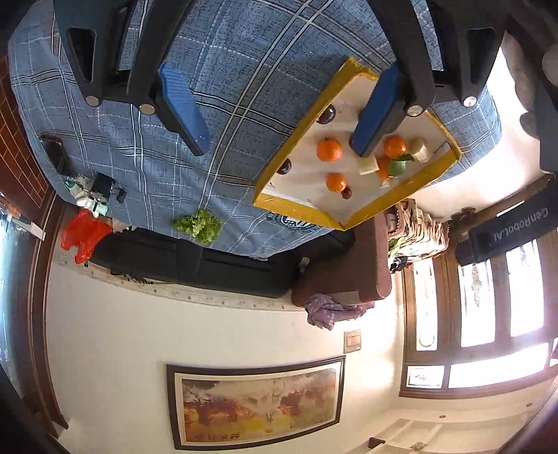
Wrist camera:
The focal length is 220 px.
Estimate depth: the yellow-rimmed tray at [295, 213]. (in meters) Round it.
about 0.45 metres
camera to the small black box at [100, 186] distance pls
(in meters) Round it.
about 0.36 metres
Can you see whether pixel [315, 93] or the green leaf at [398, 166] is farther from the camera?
the green leaf at [398, 166]
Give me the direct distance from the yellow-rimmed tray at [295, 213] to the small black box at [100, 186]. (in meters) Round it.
about 0.46 metres
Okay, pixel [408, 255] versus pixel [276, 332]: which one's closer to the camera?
pixel [276, 332]
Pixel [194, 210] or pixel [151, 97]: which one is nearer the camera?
pixel [151, 97]
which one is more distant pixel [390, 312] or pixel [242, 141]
pixel [390, 312]
